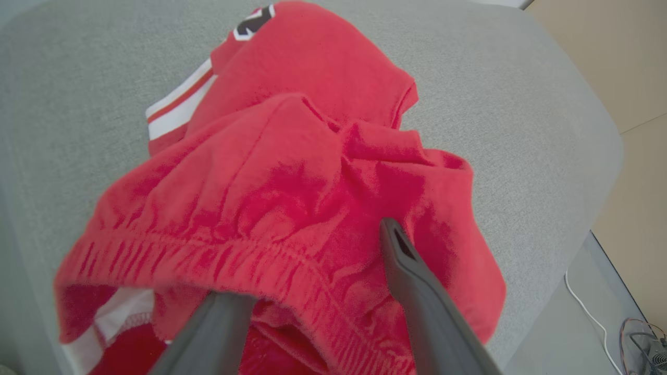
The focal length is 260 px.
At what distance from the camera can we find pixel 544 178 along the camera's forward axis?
10.93 inches

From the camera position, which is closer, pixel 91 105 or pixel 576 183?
pixel 91 105

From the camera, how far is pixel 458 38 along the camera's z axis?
0.308 metres

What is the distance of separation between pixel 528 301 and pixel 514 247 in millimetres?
51

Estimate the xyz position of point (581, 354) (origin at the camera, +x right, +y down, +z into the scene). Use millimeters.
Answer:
(802, 469, 744)

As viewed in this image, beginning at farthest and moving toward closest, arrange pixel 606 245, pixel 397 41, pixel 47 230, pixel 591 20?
1. pixel 606 245
2. pixel 591 20
3. pixel 397 41
4. pixel 47 230

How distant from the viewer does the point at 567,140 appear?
0.325 m

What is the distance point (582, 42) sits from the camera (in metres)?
0.602

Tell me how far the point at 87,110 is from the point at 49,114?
0.030 m

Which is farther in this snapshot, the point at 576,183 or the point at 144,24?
the point at 576,183

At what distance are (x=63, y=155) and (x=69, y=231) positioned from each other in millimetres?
51

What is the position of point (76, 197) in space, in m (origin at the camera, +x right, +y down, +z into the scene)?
(-0.161, -0.006, 0.156)

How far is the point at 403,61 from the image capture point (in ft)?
0.824

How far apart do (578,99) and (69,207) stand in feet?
2.107

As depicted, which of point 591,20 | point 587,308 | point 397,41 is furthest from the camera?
point 587,308

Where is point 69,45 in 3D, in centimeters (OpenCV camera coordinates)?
(-19.1, -11.9, 17.4)

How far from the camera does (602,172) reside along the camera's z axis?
350mm

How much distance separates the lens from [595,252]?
3.118ft

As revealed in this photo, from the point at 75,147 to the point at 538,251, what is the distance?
0.393m

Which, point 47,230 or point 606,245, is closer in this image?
point 47,230

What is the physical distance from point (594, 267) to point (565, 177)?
1000 mm

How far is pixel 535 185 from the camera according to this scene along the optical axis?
0.267m

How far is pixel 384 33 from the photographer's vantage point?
25.7cm
